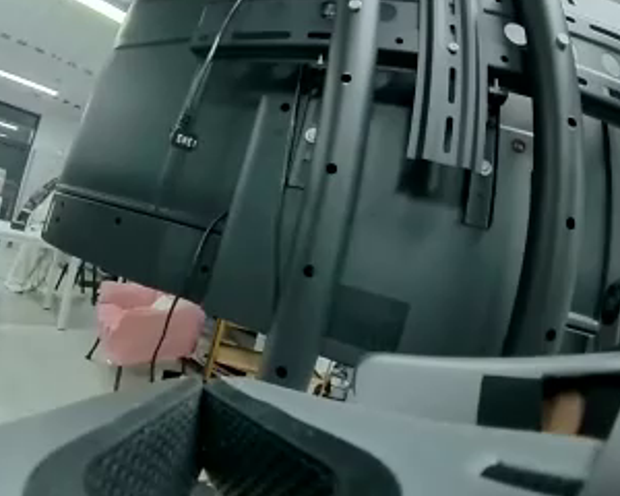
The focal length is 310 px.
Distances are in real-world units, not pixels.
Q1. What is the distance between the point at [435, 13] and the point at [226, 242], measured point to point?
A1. 37.4 cm

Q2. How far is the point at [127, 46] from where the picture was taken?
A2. 48.6 cm

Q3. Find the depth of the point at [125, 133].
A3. 45.8 cm

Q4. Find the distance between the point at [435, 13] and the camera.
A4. 32.5 cm

